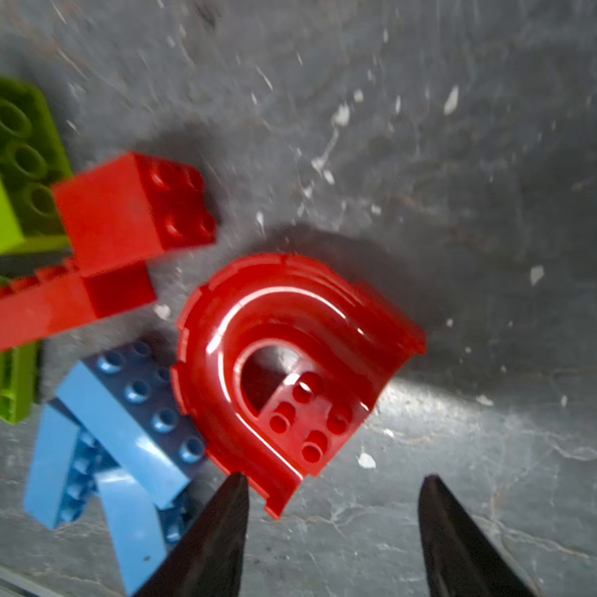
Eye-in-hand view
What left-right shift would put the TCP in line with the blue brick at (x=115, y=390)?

Around 9.2 centimetres left.

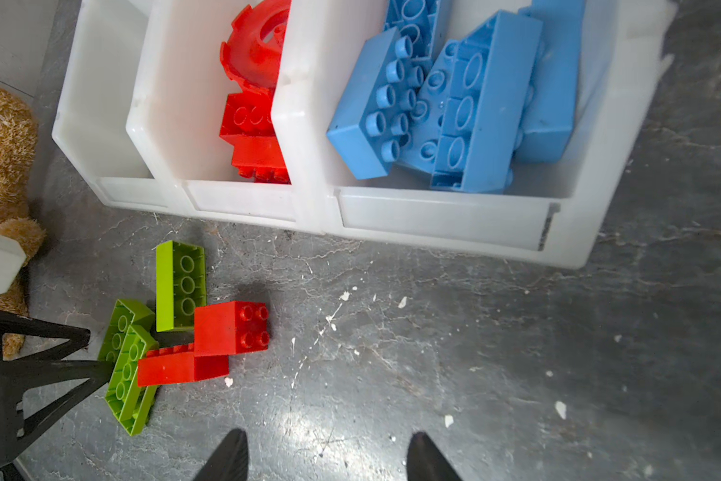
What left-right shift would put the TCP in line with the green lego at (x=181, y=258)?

Around 12.1 centimetres left.

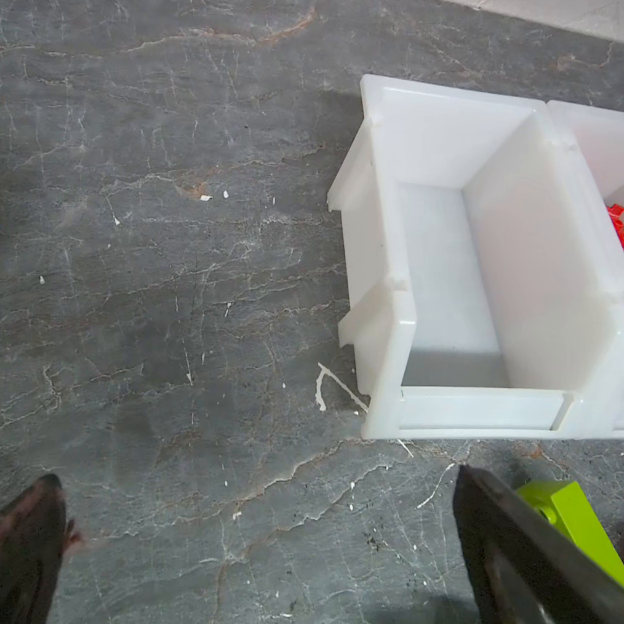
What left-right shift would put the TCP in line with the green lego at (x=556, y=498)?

Around 14.6 centimetres right.

